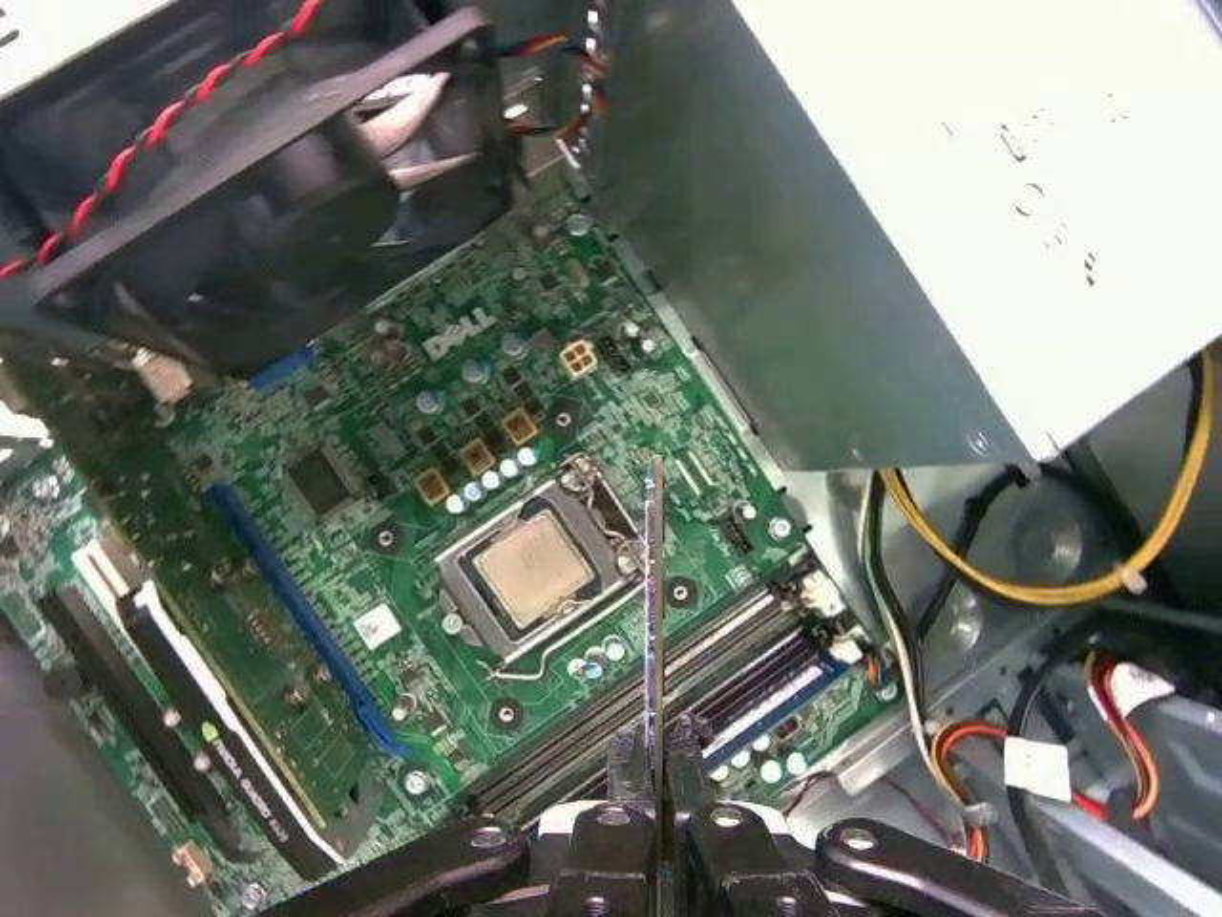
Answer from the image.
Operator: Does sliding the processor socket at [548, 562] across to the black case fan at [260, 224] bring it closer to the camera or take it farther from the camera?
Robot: closer
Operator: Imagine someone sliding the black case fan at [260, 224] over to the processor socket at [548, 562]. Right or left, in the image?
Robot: right
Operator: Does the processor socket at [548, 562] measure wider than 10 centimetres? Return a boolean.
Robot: false
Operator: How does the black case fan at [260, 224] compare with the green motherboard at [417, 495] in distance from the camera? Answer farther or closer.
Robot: closer
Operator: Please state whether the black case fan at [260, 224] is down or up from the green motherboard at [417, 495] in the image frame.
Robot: up
